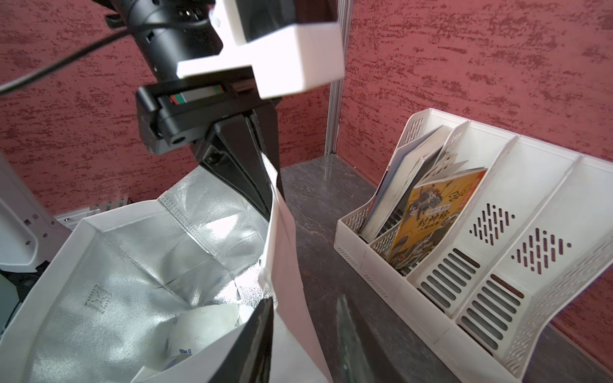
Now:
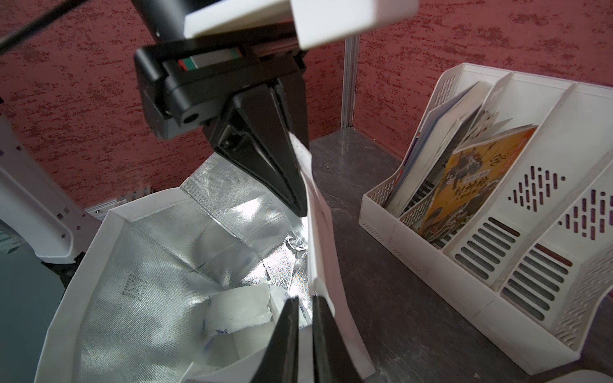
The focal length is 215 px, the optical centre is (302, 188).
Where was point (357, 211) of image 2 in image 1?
[333, 235]
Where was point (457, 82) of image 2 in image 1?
[425, 124]
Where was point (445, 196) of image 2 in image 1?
[410, 226]
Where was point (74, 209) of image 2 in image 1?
[44, 216]
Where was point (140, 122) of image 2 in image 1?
[125, 133]
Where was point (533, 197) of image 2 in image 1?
[489, 232]
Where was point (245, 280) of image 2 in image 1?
[215, 299]
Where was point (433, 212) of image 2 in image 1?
[399, 240]
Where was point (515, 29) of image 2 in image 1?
[471, 85]
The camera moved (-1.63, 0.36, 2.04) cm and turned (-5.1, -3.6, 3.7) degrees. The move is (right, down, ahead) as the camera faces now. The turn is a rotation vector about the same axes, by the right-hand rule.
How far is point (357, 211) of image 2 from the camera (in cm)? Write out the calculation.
In image 1: (333, 235)
Lens distortion: small
Without the rotation = (333, 235) rotated by (5.1, 3.6, -3.7) degrees = (349, 213)
Shift in x = 349 - 357 = -8 px, too small to triangulate
Estimated depth ~ 53.3 cm
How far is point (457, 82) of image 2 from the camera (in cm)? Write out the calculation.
In image 1: (425, 124)
Lens distortion: small, but non-square pixels can throw off triangulation
Estimated depth ~ 43.9 cm
